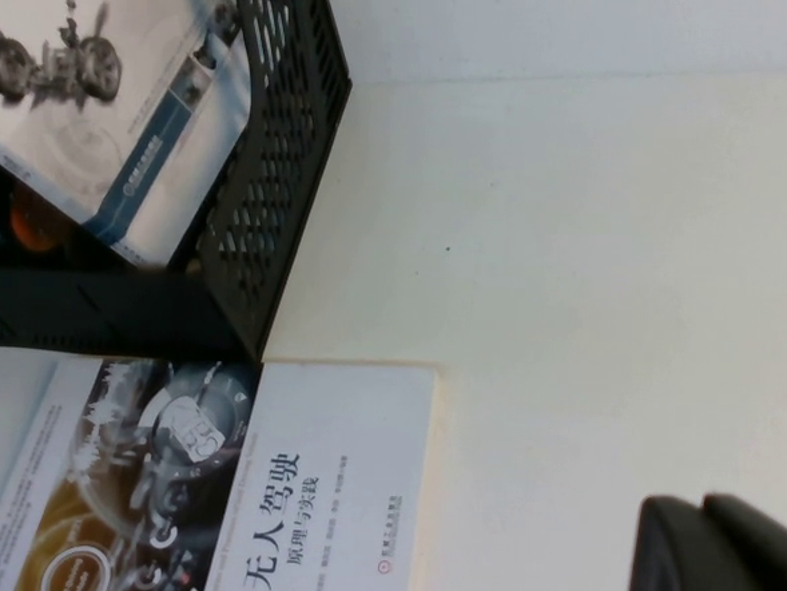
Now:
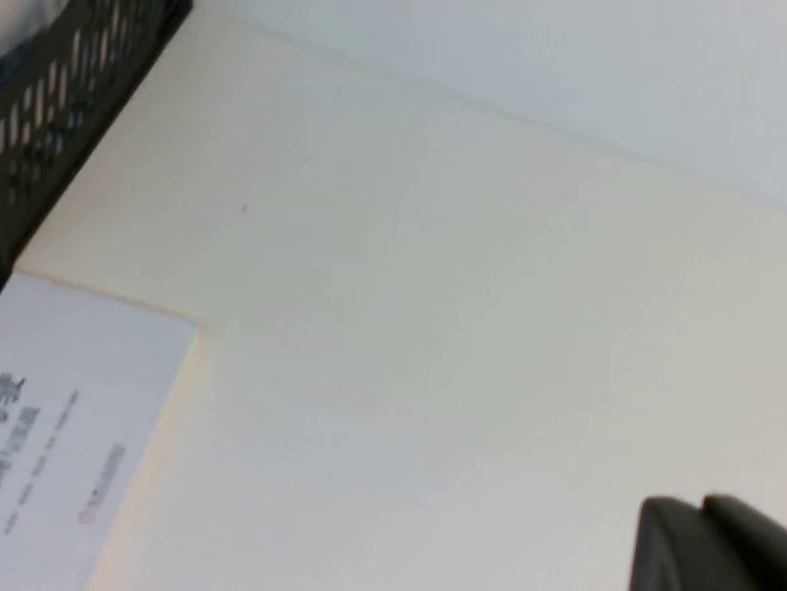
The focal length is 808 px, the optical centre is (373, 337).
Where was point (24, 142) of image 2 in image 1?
[243, 253]
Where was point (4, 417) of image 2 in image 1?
[290, 492]
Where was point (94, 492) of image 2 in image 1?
[382, 542]
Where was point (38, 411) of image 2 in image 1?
[316, 480]
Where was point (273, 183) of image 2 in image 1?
[462, 217]
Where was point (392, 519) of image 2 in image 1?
hidden
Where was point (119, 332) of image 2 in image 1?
[364, 393]
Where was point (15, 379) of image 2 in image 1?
[290, 457]
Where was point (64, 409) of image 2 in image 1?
[337, 474]
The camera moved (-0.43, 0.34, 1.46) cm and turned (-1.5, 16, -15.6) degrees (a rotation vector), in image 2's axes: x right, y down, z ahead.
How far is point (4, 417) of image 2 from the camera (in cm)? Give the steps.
In image 1: (290, 492)
Lens distortion: small
Corrected for the turn = (290, 492) rotated by (1.5, -16, 15.6) degrees = (12, 419)
Shift in x = 12 - 4 = 8 px, too small to triangulate
Estimated depth ≈ 39.5 cm
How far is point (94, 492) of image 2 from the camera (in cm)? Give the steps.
In image 1: (382, 542)
Lens distortion: small
Corrected for the turn = (382, 542) rotated by (1.5, -16, 15.6) degrees = (98, 492)
Shift in x = 98 - 94 = 4 px, too small to triangulate
Estimated depth ≈ 38.4 cm
